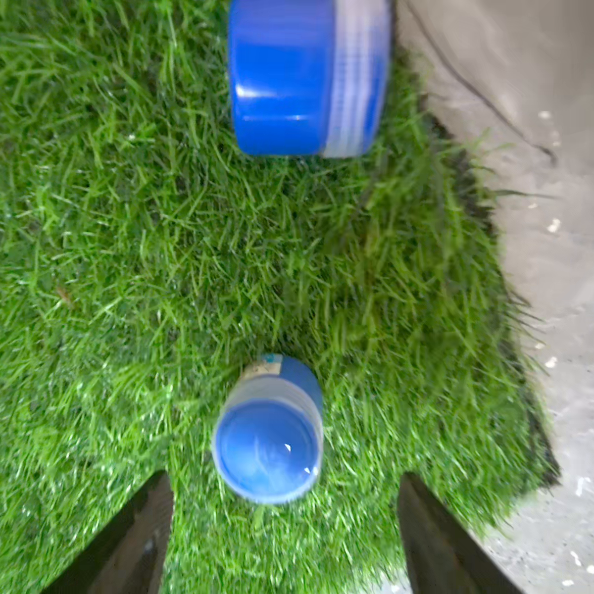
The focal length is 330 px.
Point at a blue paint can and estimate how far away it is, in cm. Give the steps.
Pixel: (267, 436)
Edge pixels: (215, 429), (322, 429)
Size in the image = 322 − 215 = 107 px
True size ≈ 3.4 cm
Depth = focal length × true size ÷ size in the image = 330 × 3.4 ÷ 107 = 10.5 cm
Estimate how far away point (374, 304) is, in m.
0.12
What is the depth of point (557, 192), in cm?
12.0
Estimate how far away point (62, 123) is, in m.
0.10
